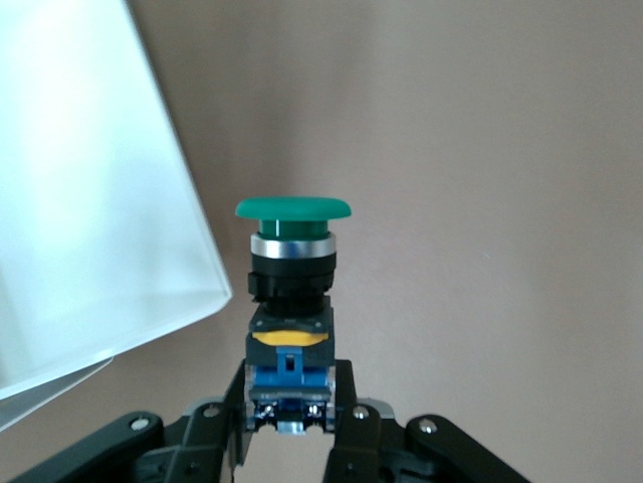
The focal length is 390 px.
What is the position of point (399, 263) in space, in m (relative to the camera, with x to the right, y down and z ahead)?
(0.067, 0.018, 0.348)

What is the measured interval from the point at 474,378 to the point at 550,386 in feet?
0.235

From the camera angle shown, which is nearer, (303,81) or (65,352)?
(65,352)

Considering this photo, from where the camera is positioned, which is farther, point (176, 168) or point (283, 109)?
point (283, 109)

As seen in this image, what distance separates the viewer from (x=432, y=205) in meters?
0.350

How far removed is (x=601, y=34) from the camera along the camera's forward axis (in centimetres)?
35.7

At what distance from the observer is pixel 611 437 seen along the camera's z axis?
35.6 centimetres

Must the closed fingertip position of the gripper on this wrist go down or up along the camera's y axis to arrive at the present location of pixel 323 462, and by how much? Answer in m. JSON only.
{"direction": "down", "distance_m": 0.135}

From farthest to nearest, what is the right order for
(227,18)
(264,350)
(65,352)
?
(227,18) > (65,352) > (264,350)

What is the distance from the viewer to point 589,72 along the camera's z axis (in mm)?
357

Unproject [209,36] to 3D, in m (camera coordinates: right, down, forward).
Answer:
(-0.101, -0.182, 0.341)

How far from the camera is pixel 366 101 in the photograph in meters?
0.347

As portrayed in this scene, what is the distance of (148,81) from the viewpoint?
266 millimetres

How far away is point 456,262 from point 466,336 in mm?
68

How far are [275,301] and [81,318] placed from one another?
20.0cm

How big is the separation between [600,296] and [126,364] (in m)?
0.433

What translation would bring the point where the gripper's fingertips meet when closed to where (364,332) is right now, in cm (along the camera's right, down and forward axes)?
(4.6, 2.0, 18.3)

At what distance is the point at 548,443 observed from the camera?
0.354 meters

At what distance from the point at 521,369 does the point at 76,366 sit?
352mm

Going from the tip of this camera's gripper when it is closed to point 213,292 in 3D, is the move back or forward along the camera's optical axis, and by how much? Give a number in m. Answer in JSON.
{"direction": "forward", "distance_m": 0.096}

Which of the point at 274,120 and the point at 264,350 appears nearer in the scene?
the point at 264,350

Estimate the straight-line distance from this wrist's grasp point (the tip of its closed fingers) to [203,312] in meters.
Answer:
0.114

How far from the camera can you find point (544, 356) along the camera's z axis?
35.4 centimetres

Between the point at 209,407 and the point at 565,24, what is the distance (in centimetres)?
43.1

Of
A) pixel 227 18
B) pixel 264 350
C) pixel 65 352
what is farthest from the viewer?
pixel 227 18

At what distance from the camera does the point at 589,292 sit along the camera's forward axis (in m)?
0.356

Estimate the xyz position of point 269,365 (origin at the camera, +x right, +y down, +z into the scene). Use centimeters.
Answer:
(-1.8, 4.1, 12.9)
